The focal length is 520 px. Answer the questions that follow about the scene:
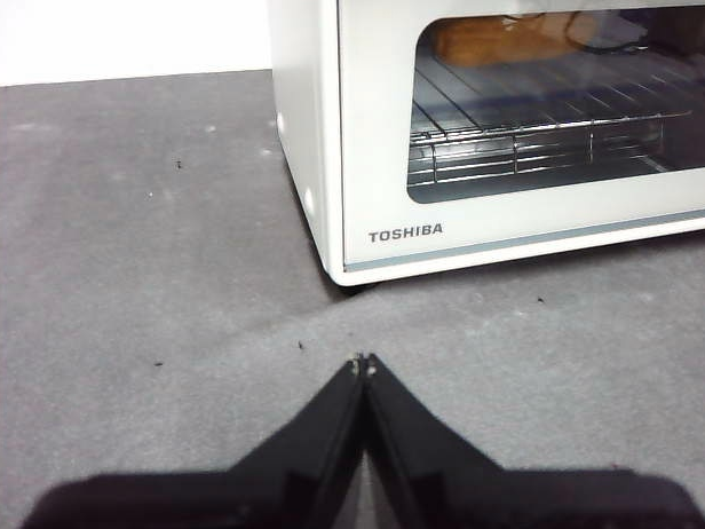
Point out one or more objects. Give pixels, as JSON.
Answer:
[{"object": "corn", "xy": [492, 39]}]

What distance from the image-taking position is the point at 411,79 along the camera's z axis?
0.727 ft

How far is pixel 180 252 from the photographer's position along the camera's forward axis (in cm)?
34.6

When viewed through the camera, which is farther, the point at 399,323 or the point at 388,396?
the point at 399,323

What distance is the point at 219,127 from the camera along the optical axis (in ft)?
1.699

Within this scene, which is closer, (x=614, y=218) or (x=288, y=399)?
(x=288, y=399)

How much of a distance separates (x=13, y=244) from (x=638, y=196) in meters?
0.395

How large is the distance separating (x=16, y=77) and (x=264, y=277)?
1.647ft

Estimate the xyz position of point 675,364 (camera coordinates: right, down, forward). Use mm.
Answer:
(166, 51, 264)

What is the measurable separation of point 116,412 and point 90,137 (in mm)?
343

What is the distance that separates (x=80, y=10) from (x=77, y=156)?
241 millimetres

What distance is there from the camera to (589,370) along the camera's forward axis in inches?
10.32

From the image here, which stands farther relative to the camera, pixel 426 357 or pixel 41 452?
pixel 426 357

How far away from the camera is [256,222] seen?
377 mm

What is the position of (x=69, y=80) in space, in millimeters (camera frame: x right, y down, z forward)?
(-338, -220, 632)

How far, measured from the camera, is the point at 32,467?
0.222 metres

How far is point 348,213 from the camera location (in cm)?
25.6

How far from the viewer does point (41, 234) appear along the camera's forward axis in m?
0.364
